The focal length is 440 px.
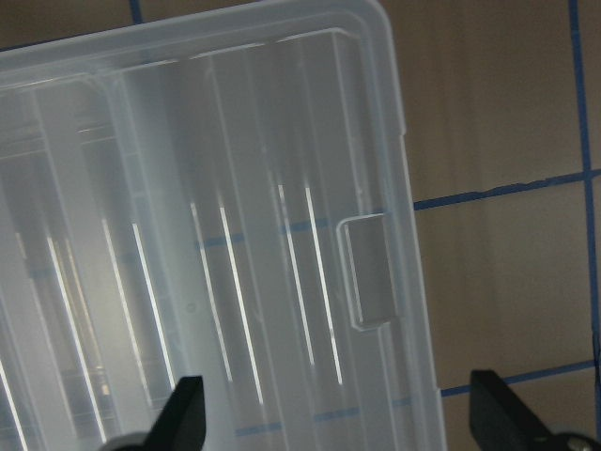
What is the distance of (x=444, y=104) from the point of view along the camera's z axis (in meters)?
0.490

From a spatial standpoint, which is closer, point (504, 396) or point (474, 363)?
point (504, 396)

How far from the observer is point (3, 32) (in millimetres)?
449

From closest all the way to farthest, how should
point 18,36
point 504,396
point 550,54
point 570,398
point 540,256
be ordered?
point 504,396
point 18,36
point 550,54
point 540,256
point 570,398

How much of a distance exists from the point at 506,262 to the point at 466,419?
20.9 cm

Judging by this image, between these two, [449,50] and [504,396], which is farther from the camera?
[449,50]

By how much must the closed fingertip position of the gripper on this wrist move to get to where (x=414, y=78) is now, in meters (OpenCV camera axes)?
(0.112, -0.220, 0.323)

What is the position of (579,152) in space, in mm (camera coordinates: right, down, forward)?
(324, -85, 508)

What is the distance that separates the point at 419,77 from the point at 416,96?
2.0cm

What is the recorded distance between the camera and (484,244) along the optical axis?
0.519 metres

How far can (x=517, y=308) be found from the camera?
534 mm

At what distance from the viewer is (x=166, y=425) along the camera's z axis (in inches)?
4.53

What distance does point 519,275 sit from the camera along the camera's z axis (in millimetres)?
528

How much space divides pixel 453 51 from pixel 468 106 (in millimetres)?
63

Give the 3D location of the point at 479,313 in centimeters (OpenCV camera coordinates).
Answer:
(21.6, 10.7, 53.3)

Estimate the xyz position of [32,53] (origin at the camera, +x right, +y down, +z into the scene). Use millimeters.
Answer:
(-188, -120, 302)

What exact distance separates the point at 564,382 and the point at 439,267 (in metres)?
0.232

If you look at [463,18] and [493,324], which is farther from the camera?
[493,324]

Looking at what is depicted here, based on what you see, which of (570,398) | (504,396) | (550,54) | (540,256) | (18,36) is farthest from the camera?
(570,398)

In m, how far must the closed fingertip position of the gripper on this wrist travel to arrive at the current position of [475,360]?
0.447

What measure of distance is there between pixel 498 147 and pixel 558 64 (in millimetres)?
113

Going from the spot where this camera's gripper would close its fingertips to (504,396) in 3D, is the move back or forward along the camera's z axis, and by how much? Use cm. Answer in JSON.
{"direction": "back", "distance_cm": 3.5}

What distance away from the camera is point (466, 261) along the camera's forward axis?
52.1 cm

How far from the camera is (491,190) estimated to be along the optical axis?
509 millimetres

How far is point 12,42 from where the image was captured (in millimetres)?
452

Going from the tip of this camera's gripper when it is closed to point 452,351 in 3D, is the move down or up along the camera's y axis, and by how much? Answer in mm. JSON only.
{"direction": "down", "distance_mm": 98}
